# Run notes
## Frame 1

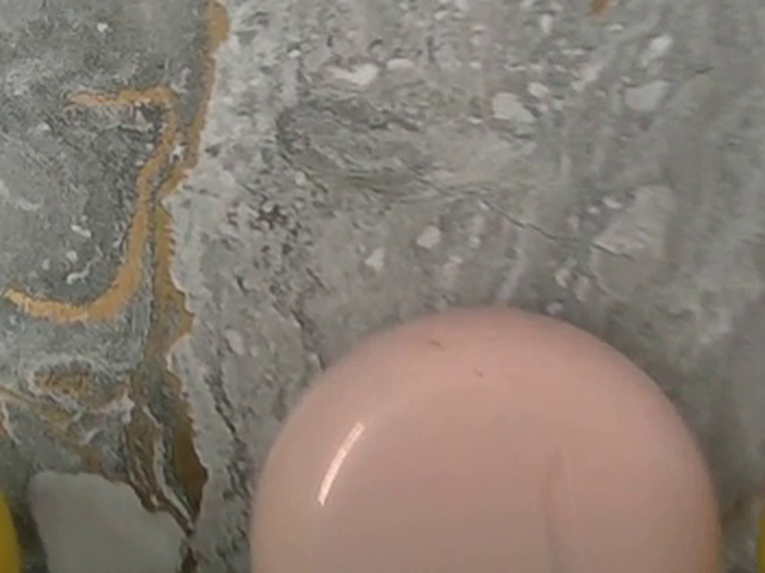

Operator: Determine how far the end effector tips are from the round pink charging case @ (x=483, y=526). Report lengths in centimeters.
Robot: 1.8 centimeters.
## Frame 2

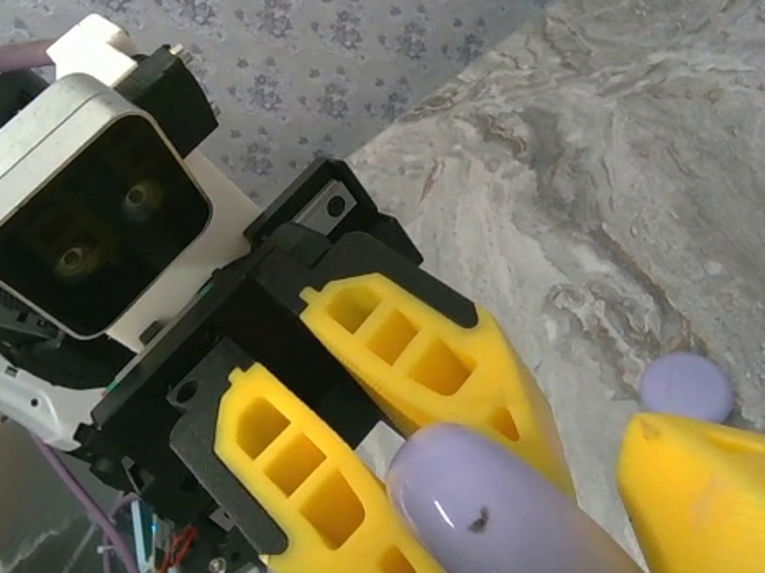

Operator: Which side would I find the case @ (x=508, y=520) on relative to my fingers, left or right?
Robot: Right.
